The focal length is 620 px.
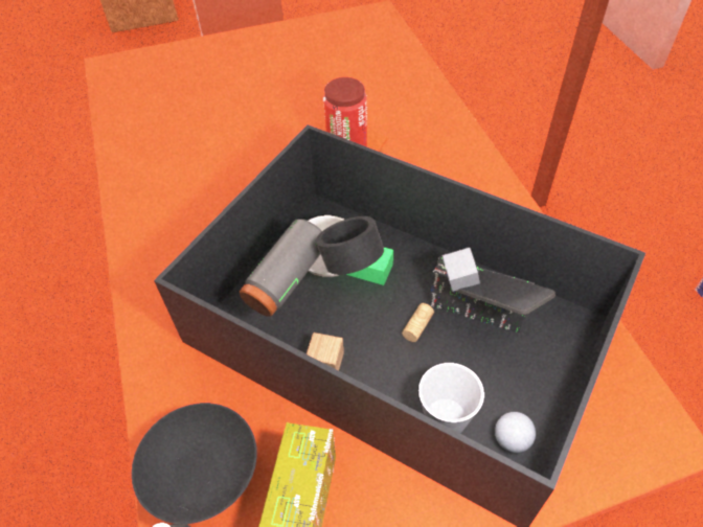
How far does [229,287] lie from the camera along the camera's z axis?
1083 mm

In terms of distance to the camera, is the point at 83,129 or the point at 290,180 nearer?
the point at 290,180

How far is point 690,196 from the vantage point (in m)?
2.331

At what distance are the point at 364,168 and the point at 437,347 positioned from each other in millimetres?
339

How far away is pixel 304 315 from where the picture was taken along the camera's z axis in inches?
41.63

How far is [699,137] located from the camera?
8.319 ft

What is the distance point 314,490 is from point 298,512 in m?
0.032

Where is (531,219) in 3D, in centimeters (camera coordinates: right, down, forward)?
(28.4, -7.0, 97.0)

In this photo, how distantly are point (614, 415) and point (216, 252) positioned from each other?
2.188 feet

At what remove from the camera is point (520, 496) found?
2.491ft

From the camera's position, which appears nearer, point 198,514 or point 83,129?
point 198,514

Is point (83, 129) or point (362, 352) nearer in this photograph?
point (362, 352)

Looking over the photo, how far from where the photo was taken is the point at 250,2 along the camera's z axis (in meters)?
2.444

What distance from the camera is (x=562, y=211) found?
2.300 metres

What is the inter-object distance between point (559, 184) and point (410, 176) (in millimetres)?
1522

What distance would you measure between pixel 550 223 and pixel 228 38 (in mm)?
1029

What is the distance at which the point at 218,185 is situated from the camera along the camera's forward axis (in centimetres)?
126.3

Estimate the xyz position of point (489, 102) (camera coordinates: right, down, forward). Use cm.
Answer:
(60.5, -70.5, 271.3)

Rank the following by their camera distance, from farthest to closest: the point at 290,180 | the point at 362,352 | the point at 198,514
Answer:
the point at 290,180 > the point at 362,352 > the point at 198,514

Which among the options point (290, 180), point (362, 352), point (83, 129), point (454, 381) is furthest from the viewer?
point (83, 129)

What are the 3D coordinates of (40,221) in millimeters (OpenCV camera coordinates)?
(-1154, -157, 2347)

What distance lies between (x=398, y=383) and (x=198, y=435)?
31.0cm

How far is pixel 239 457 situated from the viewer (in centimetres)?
89.8
